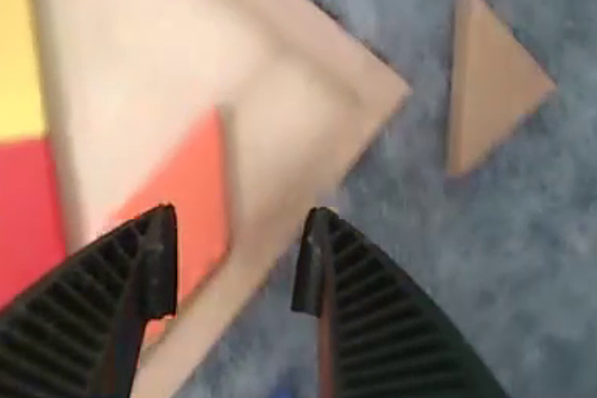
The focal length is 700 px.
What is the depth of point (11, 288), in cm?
16.2
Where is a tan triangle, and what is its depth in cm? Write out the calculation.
Location: (490, 80)
Edges: (451, 81), (554, 86)
Size in pixels = √((554 − 451)² + (86 − 81)²) = 103 px
Physical size ≈ 2.5 cm
Depth = focal length × physical size / size in pixels = 700 × 2.5 / 103 = 17.0 cm
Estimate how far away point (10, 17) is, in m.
0.159
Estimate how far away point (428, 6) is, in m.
0.181
